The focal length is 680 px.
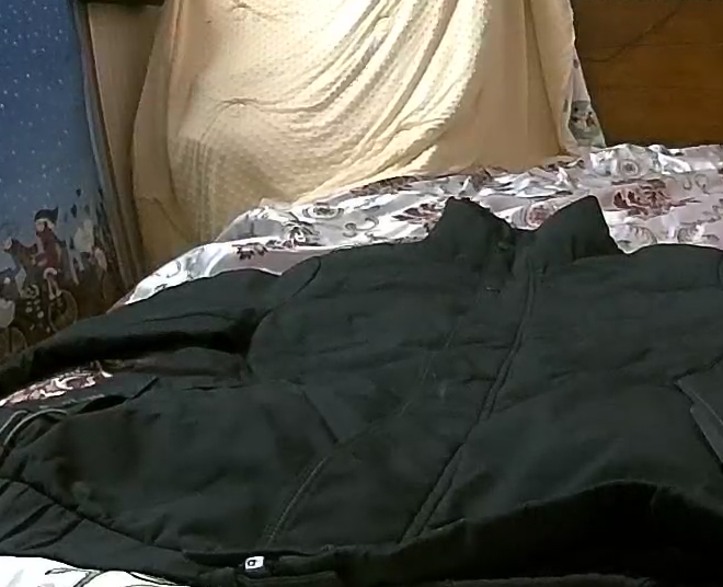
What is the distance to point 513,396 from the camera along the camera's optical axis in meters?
0.41

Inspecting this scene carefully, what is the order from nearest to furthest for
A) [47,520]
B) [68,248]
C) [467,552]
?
[467,552] → [47,520] → [68,248]

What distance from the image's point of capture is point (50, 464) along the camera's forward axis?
0.987 feet

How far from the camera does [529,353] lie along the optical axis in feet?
1.59

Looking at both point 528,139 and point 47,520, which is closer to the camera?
point 47,520

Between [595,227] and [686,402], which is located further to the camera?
[595,227]

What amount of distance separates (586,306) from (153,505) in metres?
0.41

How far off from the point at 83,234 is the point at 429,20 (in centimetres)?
100.4

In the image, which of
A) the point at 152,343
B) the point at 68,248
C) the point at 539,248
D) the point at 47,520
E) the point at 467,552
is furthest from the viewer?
the point at 68,248

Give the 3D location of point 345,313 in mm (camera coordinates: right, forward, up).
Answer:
(-15, 646, -19)

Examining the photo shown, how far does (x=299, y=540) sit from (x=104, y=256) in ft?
4.59

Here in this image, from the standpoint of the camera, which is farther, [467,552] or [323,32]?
[323,32]

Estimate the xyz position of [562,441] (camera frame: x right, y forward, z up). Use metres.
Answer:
(0.093, 0.297, -0.067)

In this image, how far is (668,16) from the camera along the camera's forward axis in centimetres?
175.3

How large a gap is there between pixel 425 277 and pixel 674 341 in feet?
0.99

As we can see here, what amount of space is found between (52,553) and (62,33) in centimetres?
149.0

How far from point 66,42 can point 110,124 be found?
0.30 m

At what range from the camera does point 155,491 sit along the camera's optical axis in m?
0.30

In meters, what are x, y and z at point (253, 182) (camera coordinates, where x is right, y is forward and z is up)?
(-0.262, 1.613, 0.275)

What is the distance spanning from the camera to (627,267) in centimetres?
64.1

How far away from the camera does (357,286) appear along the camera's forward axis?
0.71 meters

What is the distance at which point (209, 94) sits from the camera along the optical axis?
1679 millimetres

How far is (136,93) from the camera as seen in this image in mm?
1759
